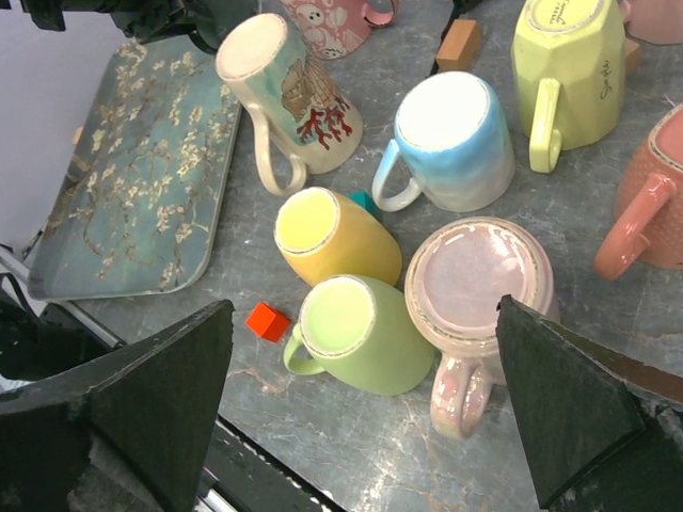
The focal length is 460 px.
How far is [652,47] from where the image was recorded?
1.245 ft

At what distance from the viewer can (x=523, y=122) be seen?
1.266ft

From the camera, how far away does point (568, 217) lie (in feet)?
1.179

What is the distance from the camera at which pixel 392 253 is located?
39.4cm

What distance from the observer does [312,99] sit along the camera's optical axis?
422 millimetres

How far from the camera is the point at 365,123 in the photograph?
1.623ft

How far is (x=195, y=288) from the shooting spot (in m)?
0.515

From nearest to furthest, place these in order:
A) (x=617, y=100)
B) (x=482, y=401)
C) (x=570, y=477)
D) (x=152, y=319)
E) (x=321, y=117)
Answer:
(x=570, y=477), (x=482, y=401), (x=617, y=100), (x=321, y=117), (x=152, y=319)

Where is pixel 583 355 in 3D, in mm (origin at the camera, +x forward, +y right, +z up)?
(92, 50, -21)

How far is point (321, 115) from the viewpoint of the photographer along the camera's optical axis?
1.433 ft

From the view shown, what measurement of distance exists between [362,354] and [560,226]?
19.6 centimetres

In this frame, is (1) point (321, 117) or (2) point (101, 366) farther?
(1) point (321, 117)

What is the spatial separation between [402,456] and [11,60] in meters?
0.740

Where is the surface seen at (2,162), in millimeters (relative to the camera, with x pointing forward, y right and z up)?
(706, -498, 138)

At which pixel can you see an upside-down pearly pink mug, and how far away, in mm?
(479, 282), 255 mm

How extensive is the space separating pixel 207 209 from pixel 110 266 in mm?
153

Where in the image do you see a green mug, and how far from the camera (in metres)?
(362, 330), 0.292 metres

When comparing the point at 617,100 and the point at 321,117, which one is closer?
the point at 617,100

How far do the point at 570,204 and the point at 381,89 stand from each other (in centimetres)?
24.4
